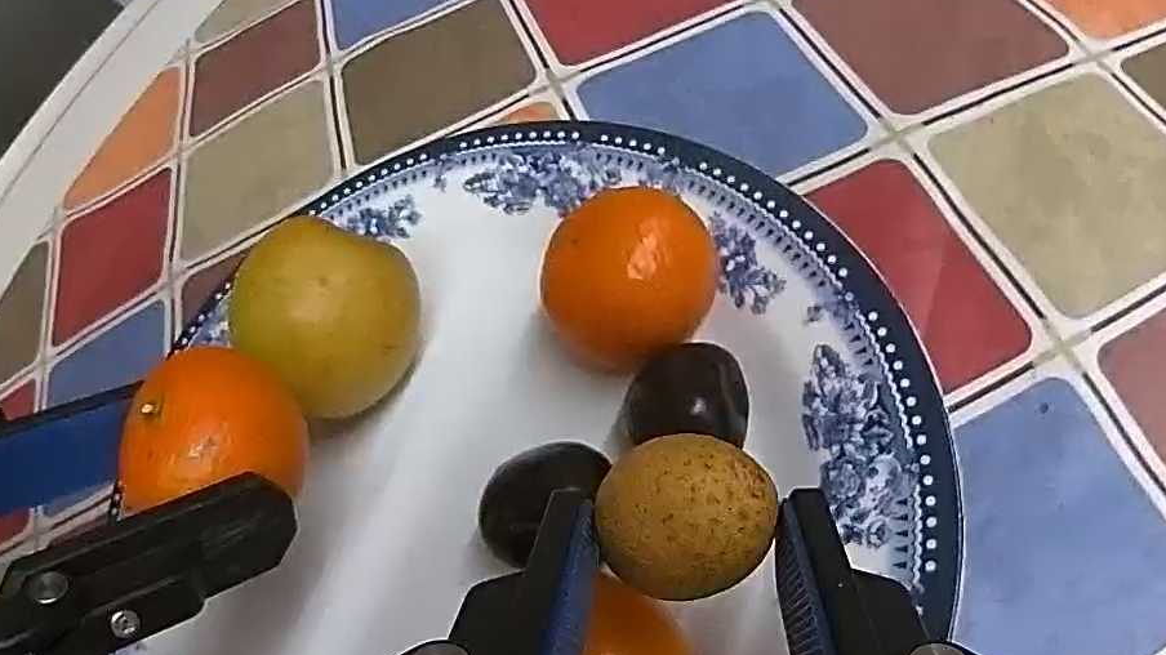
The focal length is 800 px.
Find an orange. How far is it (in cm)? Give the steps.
Position in the image: (626, 281)
Edge pixels: (551, 318), (707, 230)
Apparent span = √((707 - 551)² + (318 - 230)²) = 179 px
Physical span ≈ 3.8 cm
Distance from the camera = focal length × physical span / apparent span = 800 × 3.8 / 179 = 17.0 cm
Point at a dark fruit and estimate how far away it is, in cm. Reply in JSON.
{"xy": [519, 491], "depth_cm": 14.9}
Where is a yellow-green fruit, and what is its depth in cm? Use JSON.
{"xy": [325, 304], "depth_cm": 16.2}
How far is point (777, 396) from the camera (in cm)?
16.8
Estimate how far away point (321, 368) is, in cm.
16.4
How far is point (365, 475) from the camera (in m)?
0.18
